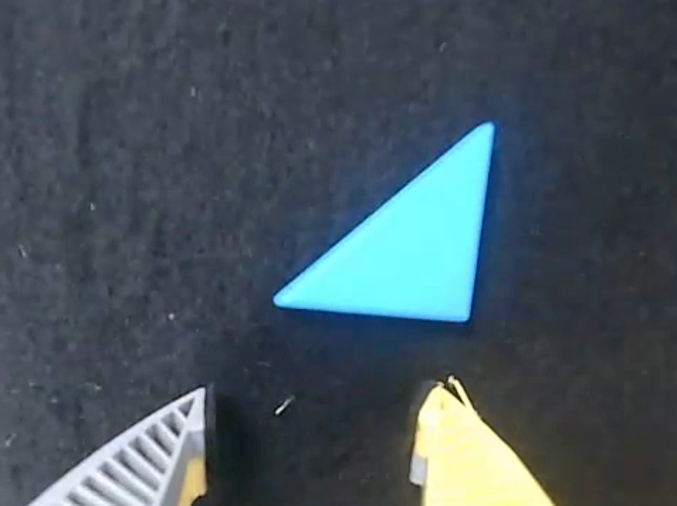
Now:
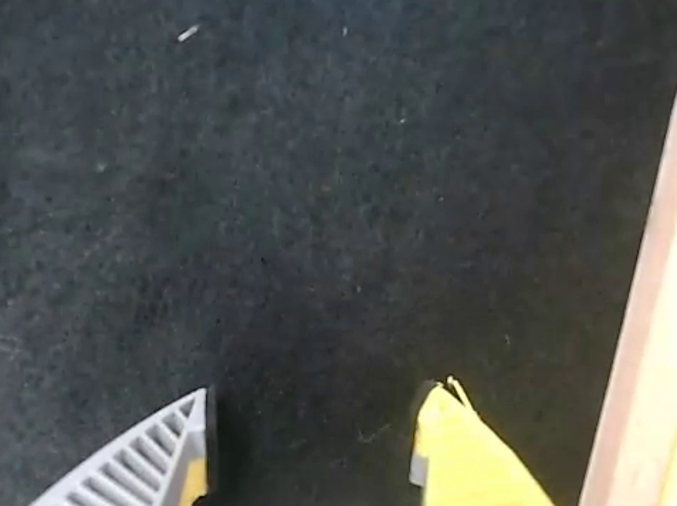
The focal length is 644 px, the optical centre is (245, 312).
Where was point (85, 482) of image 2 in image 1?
on the gripper
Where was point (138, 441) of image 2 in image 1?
on the gripper
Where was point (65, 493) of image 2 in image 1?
on the gripper
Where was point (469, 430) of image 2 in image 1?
on the gripper
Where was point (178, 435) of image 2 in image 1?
on the gripper
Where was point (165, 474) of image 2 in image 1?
on the gripper
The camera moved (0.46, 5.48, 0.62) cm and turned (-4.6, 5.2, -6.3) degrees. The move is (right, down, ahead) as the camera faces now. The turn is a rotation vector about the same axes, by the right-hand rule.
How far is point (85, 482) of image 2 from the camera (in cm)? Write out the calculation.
Same point in image 1: it moves with the camera, so can't triangulate
Estimated depth ~ 10.2 cm
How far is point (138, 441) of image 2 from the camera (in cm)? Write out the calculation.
Same point in image 1: it moves with the camera, so can't triangulate
Estimated depth ~ 11.2 cm
